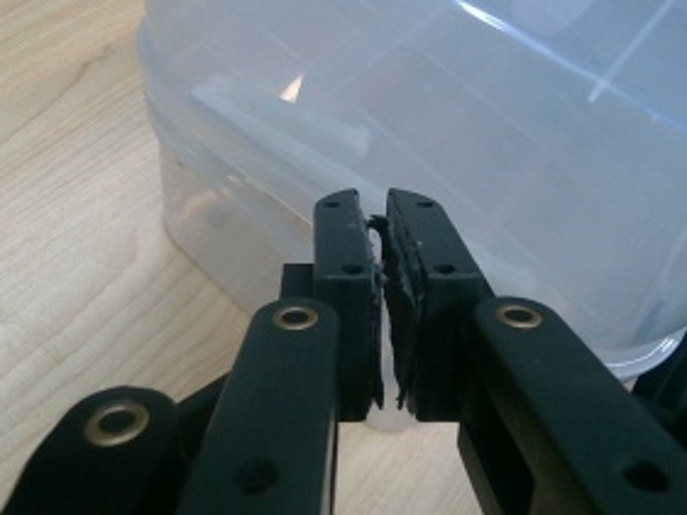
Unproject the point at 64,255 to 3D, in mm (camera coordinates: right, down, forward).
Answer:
(-132, -1, 249)

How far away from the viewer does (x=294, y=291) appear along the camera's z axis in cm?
9.4

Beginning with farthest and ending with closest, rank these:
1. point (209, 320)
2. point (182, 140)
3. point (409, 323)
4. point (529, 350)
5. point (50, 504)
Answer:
point (209, 320) → point (182, 140) → point (409, 323) → point (529, 350) → point (50, 504)

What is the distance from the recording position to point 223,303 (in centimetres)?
26.1

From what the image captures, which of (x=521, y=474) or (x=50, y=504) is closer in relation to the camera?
(x=50, y=504)

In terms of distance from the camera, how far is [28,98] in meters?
0.274

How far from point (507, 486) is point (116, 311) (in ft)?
0.707

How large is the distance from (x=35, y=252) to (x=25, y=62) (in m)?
0.115

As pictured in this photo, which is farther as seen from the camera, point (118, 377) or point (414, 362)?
point (118, 377)

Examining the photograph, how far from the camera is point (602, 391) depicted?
0.204 feet

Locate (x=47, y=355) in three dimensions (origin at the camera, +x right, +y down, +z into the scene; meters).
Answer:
(-0.129, 0.043, 0.230)

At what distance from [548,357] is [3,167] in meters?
0.276

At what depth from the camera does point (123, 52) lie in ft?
0.992

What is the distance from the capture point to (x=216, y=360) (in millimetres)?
250

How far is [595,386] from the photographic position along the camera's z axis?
0.063 meters

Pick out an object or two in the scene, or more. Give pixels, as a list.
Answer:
- box [499, 108]

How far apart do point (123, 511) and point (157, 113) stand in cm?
16.0

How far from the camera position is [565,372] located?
0.214ft
